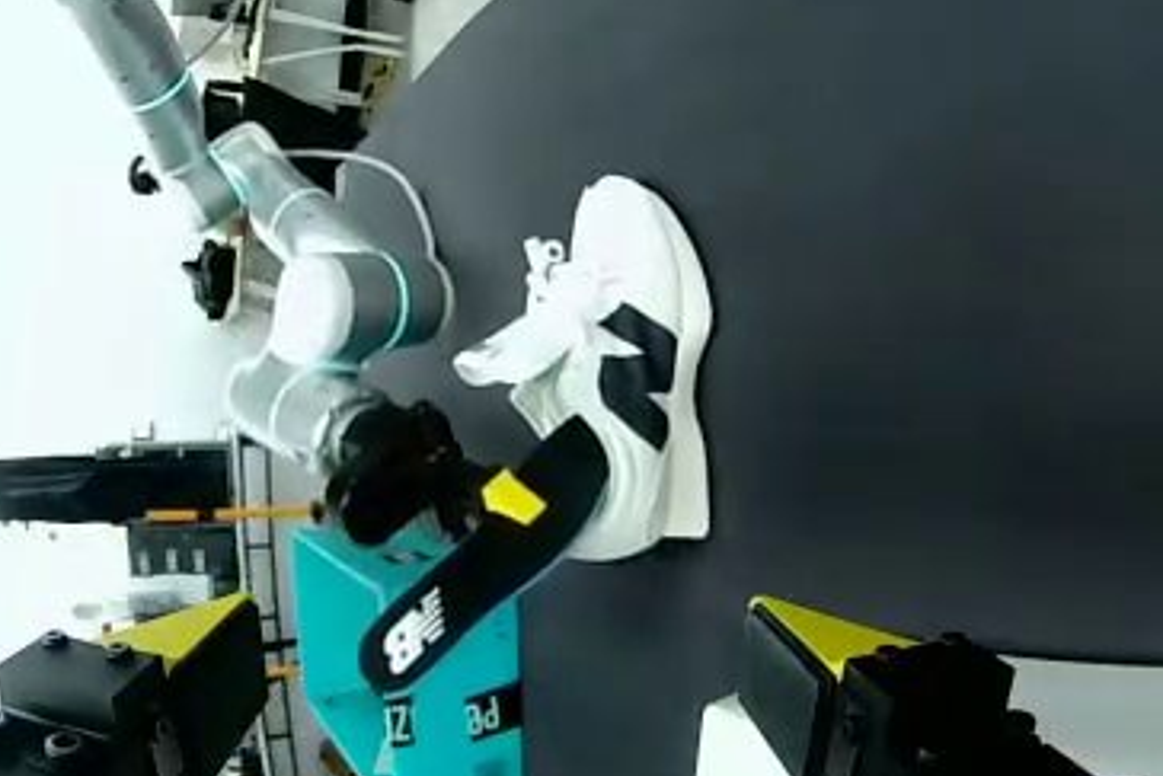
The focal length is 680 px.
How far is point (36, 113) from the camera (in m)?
2.83
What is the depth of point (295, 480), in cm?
343.1
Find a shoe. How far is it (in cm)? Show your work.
Location: (608, 340)
Edge pixels: (536, 241), (707, 529)
Size in the image = √((707 − 536)² + (529 − 241)²) = 335 px
Actual size ≈ 25.2 cm
Distance = focal length × actual size / size in the image = 680 × 25.2 / 335 = 51.2 cm
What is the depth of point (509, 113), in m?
0.74
